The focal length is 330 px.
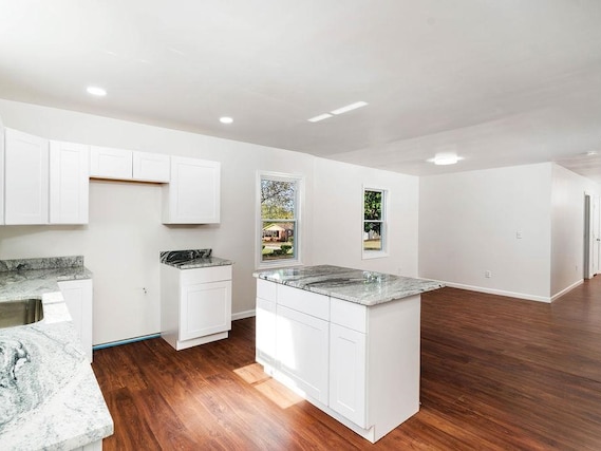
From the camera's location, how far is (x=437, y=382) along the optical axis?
2.86m

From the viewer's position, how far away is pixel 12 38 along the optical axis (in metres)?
1.92

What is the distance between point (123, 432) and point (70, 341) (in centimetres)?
119

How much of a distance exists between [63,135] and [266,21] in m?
2.60

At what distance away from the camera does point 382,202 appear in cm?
701

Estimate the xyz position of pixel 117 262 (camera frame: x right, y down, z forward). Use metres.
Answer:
(-2.01, 0.41, 3.54)

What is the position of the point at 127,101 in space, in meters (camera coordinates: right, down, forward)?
(-1.58, -1.13, 2.94)

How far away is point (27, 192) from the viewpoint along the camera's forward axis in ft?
8.70

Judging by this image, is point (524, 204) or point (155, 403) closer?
point (155, 403)

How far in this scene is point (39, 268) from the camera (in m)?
3.05

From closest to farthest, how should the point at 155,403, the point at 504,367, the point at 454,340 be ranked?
the point at 155,403
the point at 504,367
the point at 454,340

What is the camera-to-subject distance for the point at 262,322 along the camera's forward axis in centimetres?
291

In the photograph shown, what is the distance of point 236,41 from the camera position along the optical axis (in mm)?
1954

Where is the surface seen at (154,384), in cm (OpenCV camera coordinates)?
(-123, 134, 271)

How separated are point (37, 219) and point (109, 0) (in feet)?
6.70

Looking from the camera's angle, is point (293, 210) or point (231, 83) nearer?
point (231, 83)

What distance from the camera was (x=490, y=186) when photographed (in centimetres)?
637

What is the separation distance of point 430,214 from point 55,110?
22.6 ft

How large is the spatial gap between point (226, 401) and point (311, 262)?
3.08 metres

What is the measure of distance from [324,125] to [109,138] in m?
2.33

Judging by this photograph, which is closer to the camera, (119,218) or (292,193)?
(119,218)

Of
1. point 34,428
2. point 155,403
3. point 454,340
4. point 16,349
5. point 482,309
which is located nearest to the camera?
point 34,428

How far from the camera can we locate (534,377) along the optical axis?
2969mm
